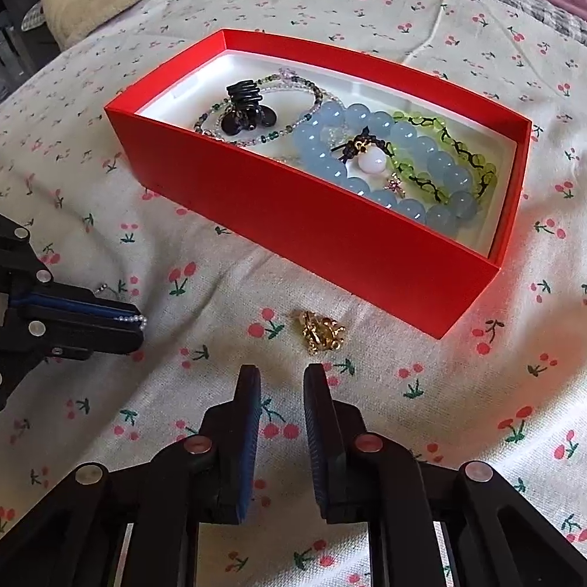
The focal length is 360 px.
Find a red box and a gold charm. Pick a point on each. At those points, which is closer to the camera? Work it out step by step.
Red box: at (334, 233), depth ≈ 12.2 cm
Gold charm: at (321, 332), depth ≈ 14.3 cm
Depths: 12.2 < 14.3
Closer: red box
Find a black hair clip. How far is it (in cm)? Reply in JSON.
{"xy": [244, 114], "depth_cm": 14.4}
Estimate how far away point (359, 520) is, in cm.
6.6
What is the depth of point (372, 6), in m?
0.27
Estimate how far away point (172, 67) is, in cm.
16.2
